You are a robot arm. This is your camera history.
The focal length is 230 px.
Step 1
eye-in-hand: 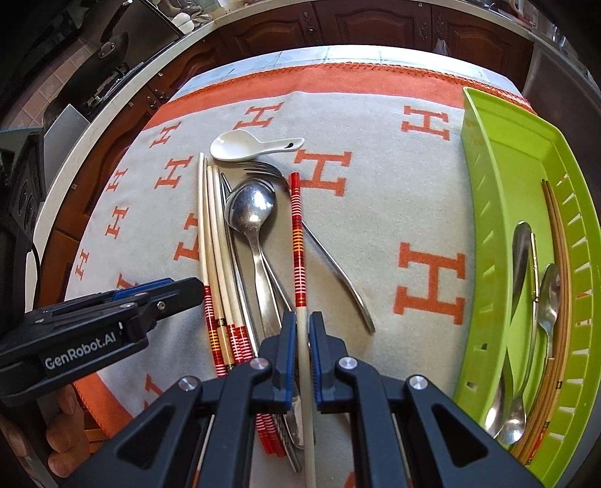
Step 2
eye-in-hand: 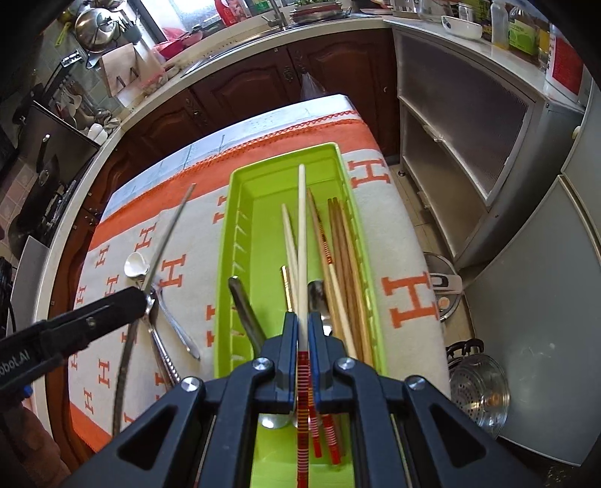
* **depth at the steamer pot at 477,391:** 0.387 metres
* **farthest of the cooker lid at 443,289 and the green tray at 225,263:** The cooker lid
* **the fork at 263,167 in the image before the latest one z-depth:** 0.180 metres
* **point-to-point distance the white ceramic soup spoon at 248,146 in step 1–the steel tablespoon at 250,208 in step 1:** 0.075 metres
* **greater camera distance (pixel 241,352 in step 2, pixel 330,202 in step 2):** Pixel 330,202 in step 2
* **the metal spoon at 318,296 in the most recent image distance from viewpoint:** 0.182 metres
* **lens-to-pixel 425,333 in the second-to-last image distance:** 0.113 metres
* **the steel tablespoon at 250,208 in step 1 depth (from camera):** 0.157 metres
